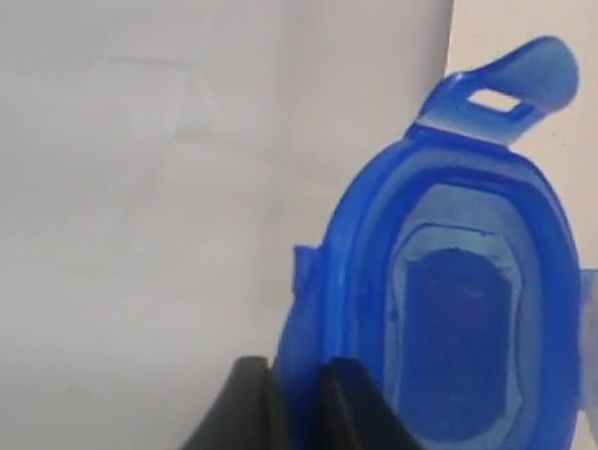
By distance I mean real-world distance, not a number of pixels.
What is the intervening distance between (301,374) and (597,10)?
0.368 m

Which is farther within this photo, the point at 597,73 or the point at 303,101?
the point at 303,101

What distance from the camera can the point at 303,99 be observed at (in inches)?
19.83

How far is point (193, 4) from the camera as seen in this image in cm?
48.1

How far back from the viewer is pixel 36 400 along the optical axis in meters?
0.425

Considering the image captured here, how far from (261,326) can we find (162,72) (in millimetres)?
161

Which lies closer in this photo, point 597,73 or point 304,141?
point 597,73

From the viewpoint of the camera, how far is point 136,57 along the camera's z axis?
0.464 m

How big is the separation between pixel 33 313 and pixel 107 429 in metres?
0.076

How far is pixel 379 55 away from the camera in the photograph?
52.9 centimetres

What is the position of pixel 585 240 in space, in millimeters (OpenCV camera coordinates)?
(147, 8, 406)

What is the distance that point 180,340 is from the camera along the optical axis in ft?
1.504

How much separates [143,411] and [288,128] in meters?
0.191

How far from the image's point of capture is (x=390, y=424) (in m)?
0.099

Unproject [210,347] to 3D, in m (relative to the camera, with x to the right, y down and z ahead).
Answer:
(-0.052, 0.072, 0.465)

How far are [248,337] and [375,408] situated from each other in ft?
1.228

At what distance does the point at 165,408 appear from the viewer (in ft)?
1.482

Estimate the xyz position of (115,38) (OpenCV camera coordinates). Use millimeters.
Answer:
(-105, -107, 461)

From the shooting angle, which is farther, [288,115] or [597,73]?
[288,115]

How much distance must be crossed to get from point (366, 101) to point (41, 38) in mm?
202

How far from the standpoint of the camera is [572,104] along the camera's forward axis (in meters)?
0.432
